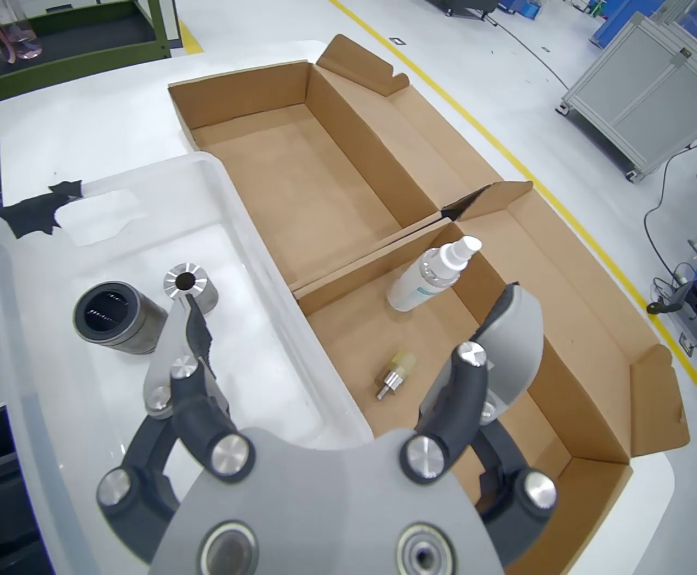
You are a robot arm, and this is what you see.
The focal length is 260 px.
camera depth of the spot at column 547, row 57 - 2723 millimetres.
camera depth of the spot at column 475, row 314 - 326 millimetres.
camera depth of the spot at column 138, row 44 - 662 millimetres.
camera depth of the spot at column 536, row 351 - 82 millimetres.
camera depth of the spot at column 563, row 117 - 2094 millimetres.
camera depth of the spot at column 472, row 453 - 268 millimetres.
